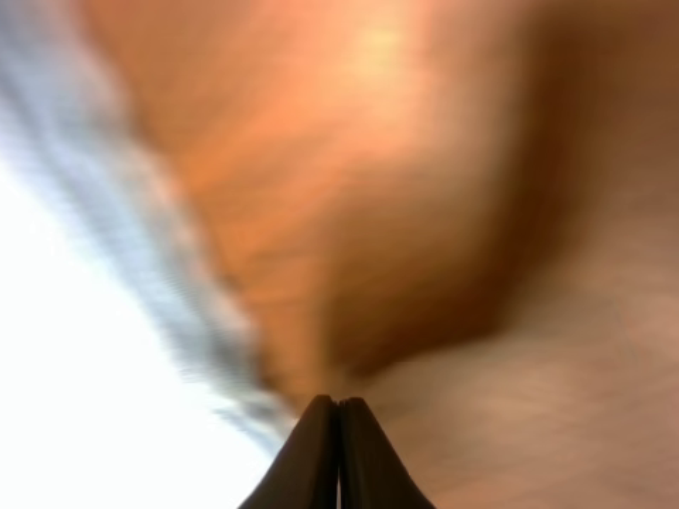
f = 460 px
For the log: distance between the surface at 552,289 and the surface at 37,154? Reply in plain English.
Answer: Straight-line distance, the surface at 552,289 to the surface at 37,154: 0.117 metres.
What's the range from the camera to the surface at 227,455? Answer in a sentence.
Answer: The range from the camera to the surface at 227,455 is 0.130 metres.
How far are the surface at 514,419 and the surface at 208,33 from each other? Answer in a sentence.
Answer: Between the surface at 514,419 and the surface at 208,33, the distance is 0.098 metres.
